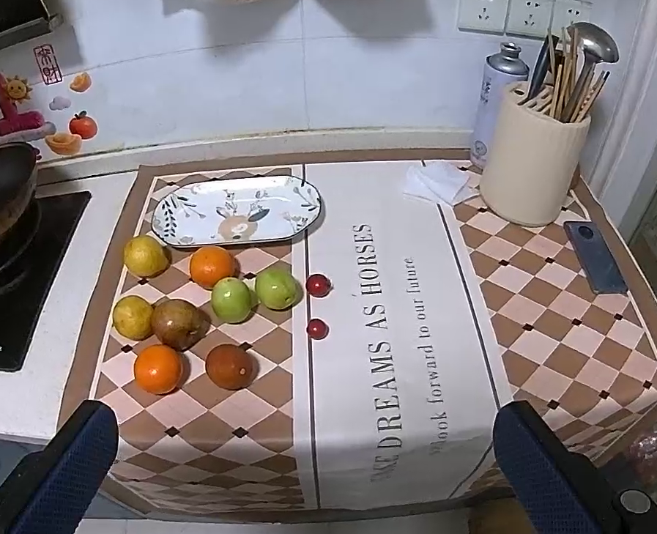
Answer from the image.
What's the z-distance of the spot at pixel (x=449, y=298) from the camera? (Unit: inches) Answer in a sentence. From the look of it, the spot at pixel (x=449, y=298) is 24.7 in from the camera.
The spot at pixel (x=74, y=359) — depth? (Unit: inches) Answer in a sentence. Seen from the camera, the spot at pixel (x=74, y=359) lies at a depth of 22.0 in.
Give me the range from the camera to the spot at pixel (x=61, y=462). (Unit: inches) Answer in a sentence. The camera sees the spot at pixel (x=61, y=462) at a depth of 3.1 in.
Give the depth of the spot at pixel (x=360, y=314) relative to the camera. (Unit: inches) Answer in a sentence. Seen from the camera, the spot at pixel (x=360, y=314) lies at a depth of 24.0 in.
Depth estimate for the spot at pixel (x=495, y=202), please. (Unit: inches) Answer in a sentence. The spot at pixel (x=495, y=202) sits 28.8 in from the camera.
Estimate depth: the spot at pixel (x=334, y=237). (Unit: inches) Answer in a sentence. From where the picture was taken, the spot at pixel (x=334, y=237) is about 27.9 in away.
What's the camera depth reading for the spot at pixel (x=532, y=296)? (Unit: inches) Answer in a sentence. Along the camera's viewing axis, the spot at pixel (x=532, y=296) is 24.6 in out.
